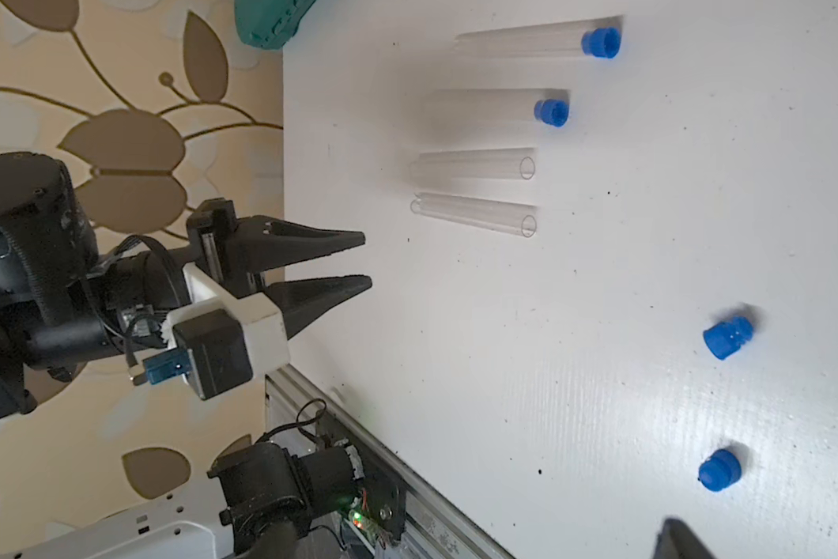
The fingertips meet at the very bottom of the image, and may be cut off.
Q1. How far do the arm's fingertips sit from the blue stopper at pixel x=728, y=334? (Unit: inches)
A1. That's about 8.4 in.

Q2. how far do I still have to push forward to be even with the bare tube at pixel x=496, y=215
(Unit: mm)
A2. 308 mm from the fingertips.

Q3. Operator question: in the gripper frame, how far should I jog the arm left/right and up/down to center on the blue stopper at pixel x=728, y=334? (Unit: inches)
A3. It's 5.1 in right and 2.5 in down in the gripper's frame.

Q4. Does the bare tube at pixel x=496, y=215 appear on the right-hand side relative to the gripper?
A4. yep

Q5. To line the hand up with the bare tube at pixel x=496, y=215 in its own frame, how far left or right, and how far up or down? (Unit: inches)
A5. The in-plane displacement from the gripper axis to the bare tube at pixel x=496, y=215 amounts to 0.8 in right and 2.6 in down.

